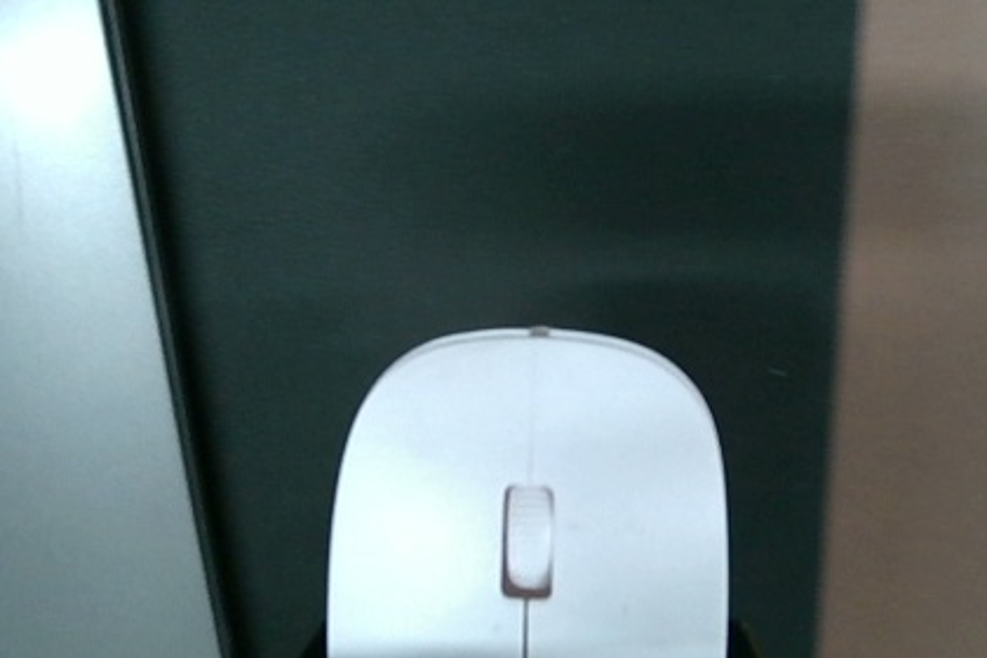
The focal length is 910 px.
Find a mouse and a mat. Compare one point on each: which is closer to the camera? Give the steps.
Mouse: at (532, 551), depth ≈ 12.6 cm
Mat: at (487, 130), depth ≈ 20.2 cm
Comparison: 12.6 < 20.2
Closer to the camera: mouse
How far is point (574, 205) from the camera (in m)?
0.207
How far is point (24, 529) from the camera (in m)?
0.211
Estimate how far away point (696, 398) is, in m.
0.132
